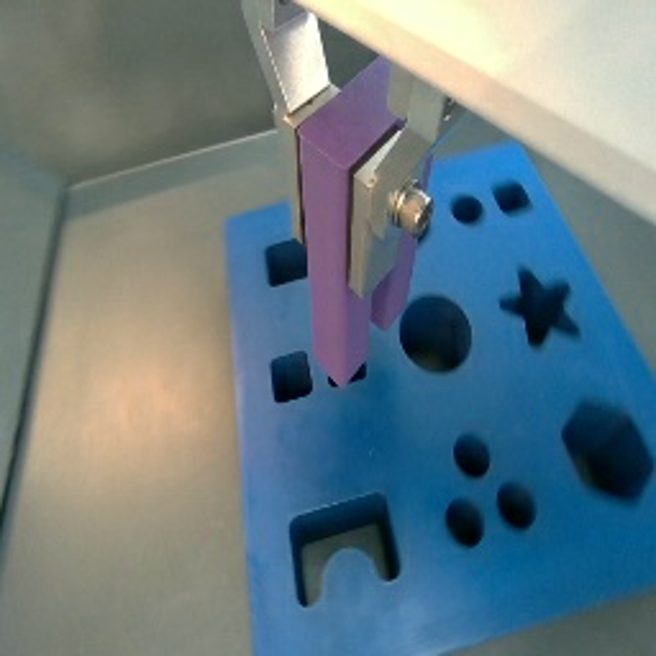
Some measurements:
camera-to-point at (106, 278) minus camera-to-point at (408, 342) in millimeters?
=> 74 millimeters
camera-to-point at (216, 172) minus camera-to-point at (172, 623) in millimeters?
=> 164 millimeters
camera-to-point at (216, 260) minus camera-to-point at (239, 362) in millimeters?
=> 103 millimeters
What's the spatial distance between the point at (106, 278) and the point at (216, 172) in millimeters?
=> 126 millimeters
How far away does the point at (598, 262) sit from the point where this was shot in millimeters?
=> 308 millimeters
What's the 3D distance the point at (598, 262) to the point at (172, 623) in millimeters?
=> 353 millimeters
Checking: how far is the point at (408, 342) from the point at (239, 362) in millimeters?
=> 113 millimeters
